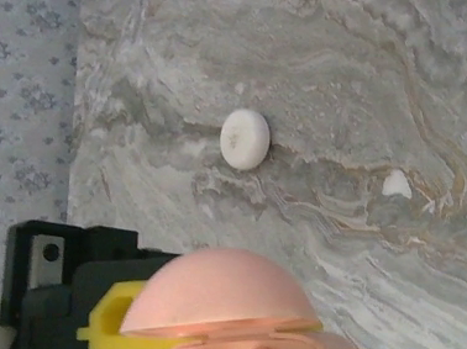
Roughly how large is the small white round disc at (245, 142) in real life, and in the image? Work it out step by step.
Actual size ~ 4.8 cm
Edge pixels: (245, 109), (245, 169)
Size in the image = 169 - 109 = 60 px
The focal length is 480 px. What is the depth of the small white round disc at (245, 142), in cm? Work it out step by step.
Depth = focal length * actual size / size in the image = 480 * 4.8 / 60 = 38.4 cm
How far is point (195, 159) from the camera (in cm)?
46.4
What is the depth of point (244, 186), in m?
0.413
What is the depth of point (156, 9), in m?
0.522
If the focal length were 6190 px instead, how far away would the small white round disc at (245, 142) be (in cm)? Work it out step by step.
Depth = focal length * actual size / size in the image = 6190 * 4.8 / 60 = 495.2 cm
